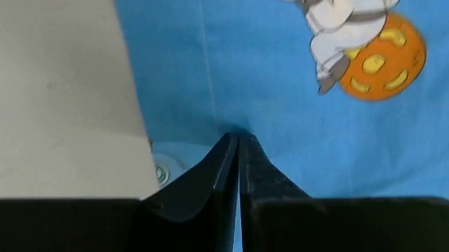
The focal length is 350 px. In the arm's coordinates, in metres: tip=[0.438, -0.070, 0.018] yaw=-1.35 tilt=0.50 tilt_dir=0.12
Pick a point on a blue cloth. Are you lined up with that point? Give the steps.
Blue cloth: at (222, 60)
Spot straight below the gripper: (237, 139)
Gap right in the picture ≈ -0.004 m
Gap up in the picture ≈ 0.036 m
Picture right, in the arm's axes = (cos(yaw), sin(yaw)) = (cos(-1.35), sin(-1.35)) = (0.219, -0.976)
Picture up, in the arm's axes = (-sin(yaw), cos(yaw)) = (0.976, 0.219)
Move = gap right × picture right + gap up × picture up = -0.004 × (0.219, -0.976) + 0.036 × (0.976, 0.219) = (0.034, 0.012) m
Goal = tip + move = (0.438, -0.070) + (0.034, 0.012) = (0.472, -0.058) m
Distance to move = √(0.034² + 0.012²) = 0.036 m
Lined up (within 0.02 m)? 0.036 ≥ 0.02, so no
